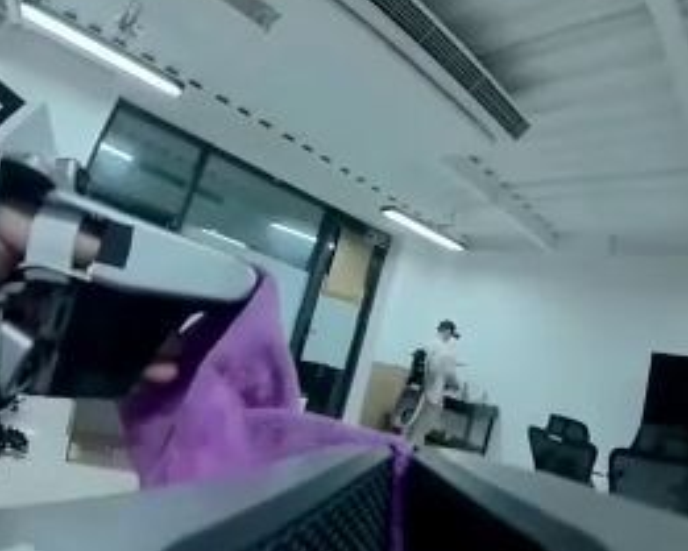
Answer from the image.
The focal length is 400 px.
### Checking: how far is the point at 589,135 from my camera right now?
249.7 cm

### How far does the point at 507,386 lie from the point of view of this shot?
375.8 cm

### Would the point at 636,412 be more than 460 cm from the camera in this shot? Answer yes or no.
no

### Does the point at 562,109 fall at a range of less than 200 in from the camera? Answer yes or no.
yes

